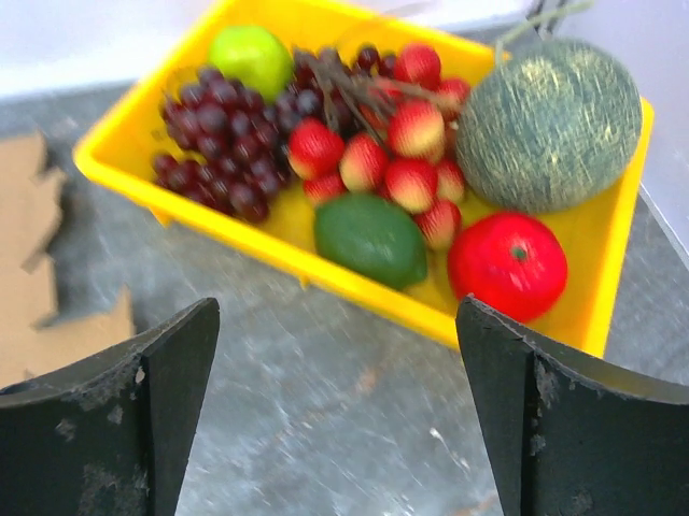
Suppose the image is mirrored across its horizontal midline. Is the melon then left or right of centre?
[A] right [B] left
[A]
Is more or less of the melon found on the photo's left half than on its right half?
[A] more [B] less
[B]
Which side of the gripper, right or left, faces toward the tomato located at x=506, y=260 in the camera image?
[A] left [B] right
[B]
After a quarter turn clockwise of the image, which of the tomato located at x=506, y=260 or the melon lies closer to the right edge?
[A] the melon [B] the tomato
[A]
